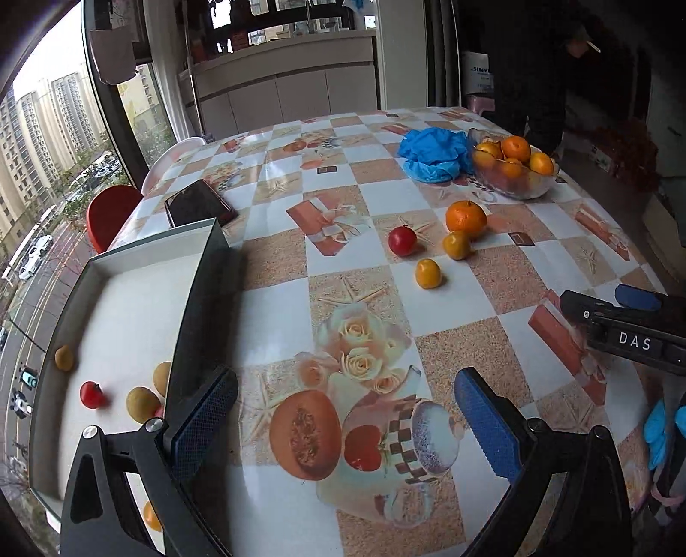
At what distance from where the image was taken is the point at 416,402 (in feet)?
0.449

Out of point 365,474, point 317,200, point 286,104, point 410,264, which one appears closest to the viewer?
point 365,474

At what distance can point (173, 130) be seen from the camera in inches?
44.22

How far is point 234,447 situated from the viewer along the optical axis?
126mm

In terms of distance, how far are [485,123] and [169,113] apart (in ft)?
5.352

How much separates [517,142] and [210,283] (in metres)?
0.371

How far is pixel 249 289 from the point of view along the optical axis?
20.2 cm

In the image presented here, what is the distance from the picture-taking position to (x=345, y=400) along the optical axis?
0.465ft

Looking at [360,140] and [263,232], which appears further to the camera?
[360,140]

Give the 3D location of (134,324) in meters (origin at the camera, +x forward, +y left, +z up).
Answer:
(0.184, 0.193, -0.028)

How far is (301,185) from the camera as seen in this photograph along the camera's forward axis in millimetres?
297

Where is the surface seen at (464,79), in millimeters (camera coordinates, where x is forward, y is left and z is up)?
(1077, -710, 1277)

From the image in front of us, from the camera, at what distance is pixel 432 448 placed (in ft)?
0.390

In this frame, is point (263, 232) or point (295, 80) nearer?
point (263, 232)

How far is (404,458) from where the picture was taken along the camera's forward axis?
11.8 centimetres

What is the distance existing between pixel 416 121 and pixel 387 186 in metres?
0.311

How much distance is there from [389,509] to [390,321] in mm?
117
